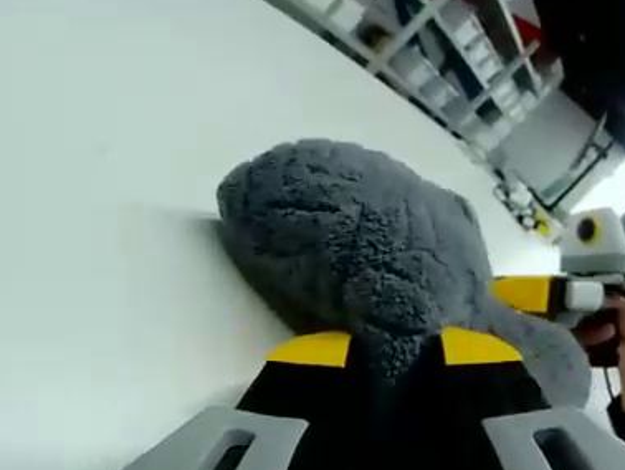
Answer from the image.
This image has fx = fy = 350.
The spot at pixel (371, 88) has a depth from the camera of 75.4cm.
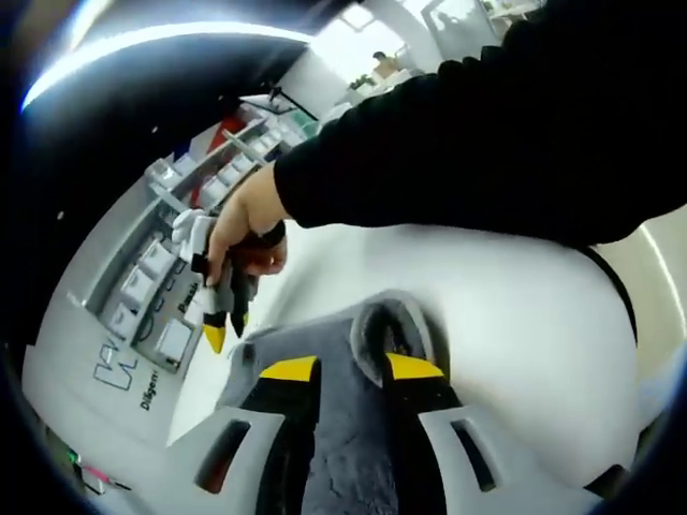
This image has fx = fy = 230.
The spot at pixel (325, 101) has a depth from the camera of 464.4cm.
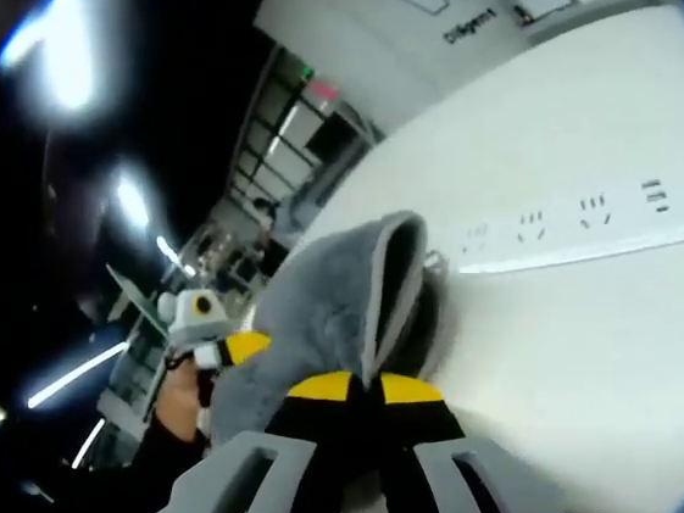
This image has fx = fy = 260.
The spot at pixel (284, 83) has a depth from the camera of 306.7cm.
